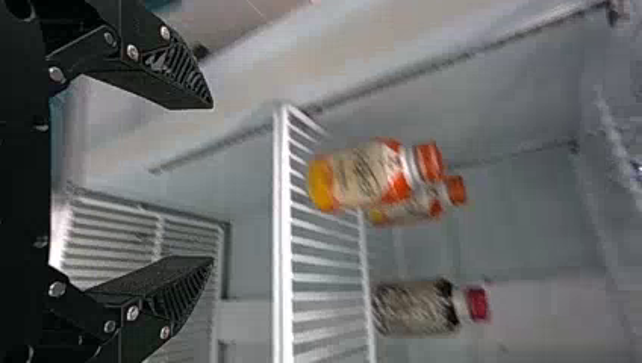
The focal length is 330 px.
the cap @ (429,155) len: 3.4 cm.
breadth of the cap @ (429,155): 2.2 cm.
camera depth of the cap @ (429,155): 29.4 cm.
